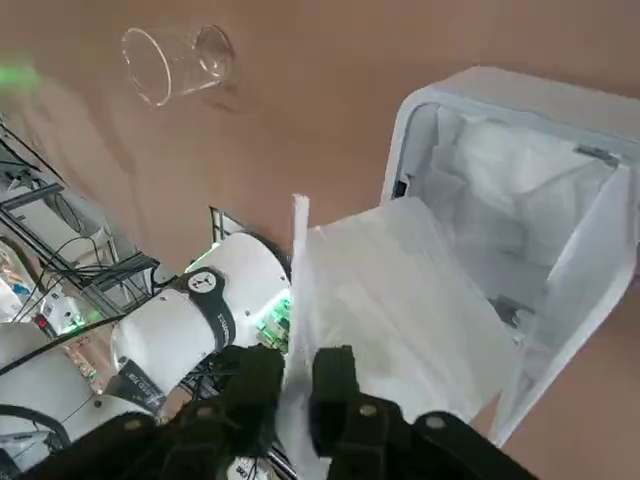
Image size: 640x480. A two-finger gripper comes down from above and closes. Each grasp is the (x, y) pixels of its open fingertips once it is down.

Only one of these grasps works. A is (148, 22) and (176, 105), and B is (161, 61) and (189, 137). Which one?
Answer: A

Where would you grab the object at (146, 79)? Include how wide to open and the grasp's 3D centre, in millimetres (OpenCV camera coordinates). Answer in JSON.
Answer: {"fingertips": [[158, 17], [186, 104]], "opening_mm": 90, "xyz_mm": [-168, -203, 431]}

